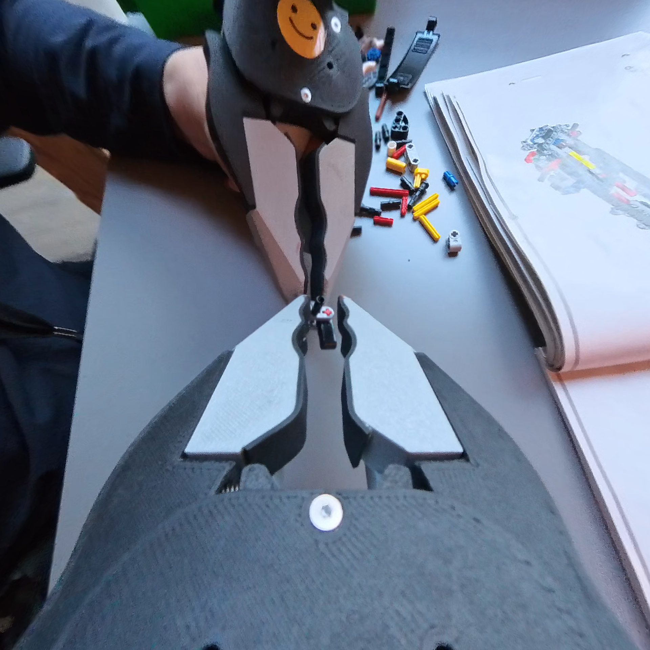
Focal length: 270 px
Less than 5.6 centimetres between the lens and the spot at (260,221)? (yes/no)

no

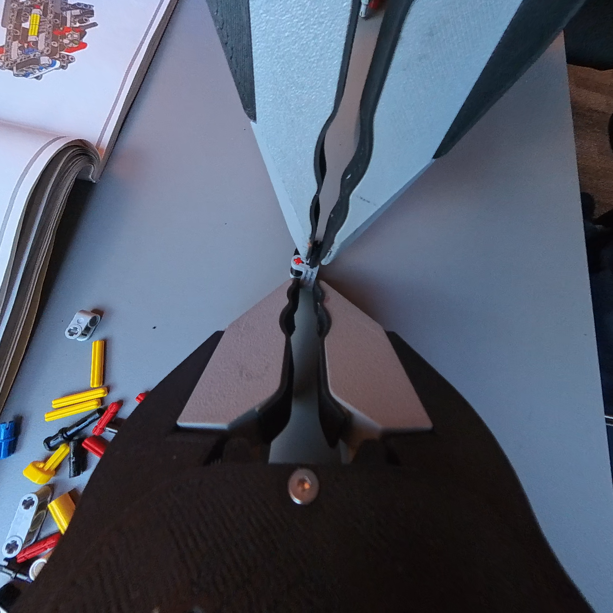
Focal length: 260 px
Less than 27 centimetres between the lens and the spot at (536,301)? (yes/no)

yes

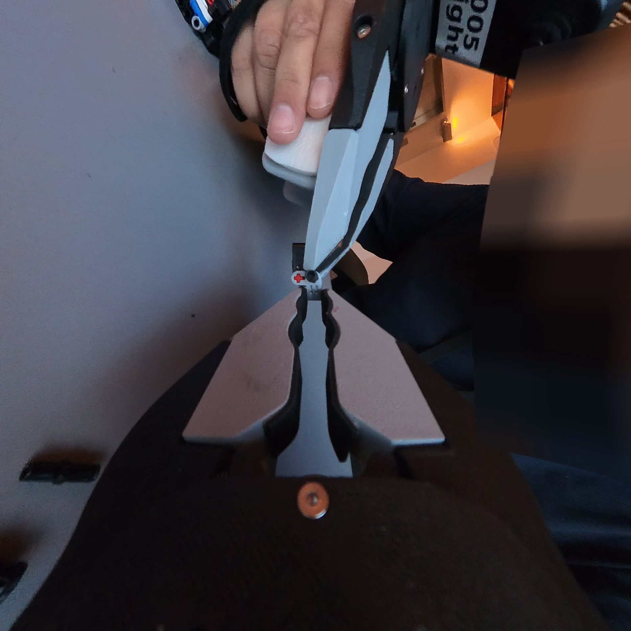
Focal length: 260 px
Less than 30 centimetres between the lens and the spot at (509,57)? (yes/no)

yes

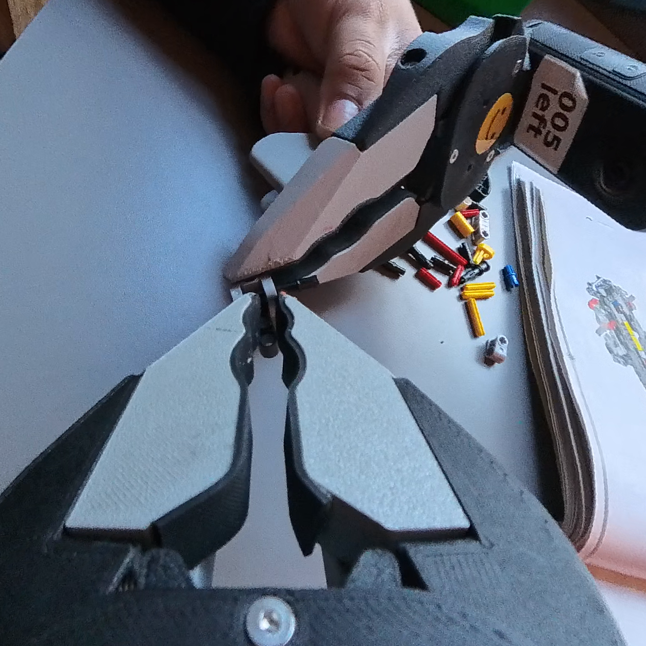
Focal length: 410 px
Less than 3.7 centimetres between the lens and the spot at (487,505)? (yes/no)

no

